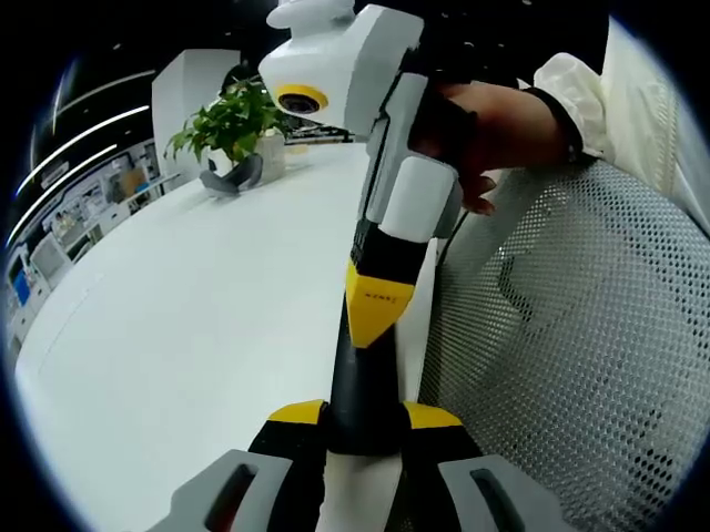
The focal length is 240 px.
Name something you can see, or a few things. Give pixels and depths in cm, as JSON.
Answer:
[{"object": "white table", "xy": [189, 331], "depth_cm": 16.2}]

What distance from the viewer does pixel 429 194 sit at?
0.251 feet

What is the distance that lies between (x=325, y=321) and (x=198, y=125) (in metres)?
0.672

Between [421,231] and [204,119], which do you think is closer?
[421,231]

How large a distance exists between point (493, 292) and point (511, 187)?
0.089m

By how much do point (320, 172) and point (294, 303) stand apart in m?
0.512

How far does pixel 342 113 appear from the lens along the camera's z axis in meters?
0.100

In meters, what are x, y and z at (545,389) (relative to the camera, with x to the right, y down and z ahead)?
(0.092, 0.054, 0.086)

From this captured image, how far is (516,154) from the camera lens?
10.1 centimetres

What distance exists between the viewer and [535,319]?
11.2cm

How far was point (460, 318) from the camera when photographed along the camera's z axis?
17.6 centimetres

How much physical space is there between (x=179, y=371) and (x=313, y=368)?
4.47 inches

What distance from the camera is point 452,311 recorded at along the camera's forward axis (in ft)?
0.623

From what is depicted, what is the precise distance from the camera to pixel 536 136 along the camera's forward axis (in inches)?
3.39

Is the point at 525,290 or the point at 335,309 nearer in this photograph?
the point at 525,290

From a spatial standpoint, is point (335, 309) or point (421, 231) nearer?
point (421, 231)

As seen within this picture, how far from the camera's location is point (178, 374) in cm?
12.8

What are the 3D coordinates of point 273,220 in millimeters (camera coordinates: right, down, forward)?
(-144, -100, 332)
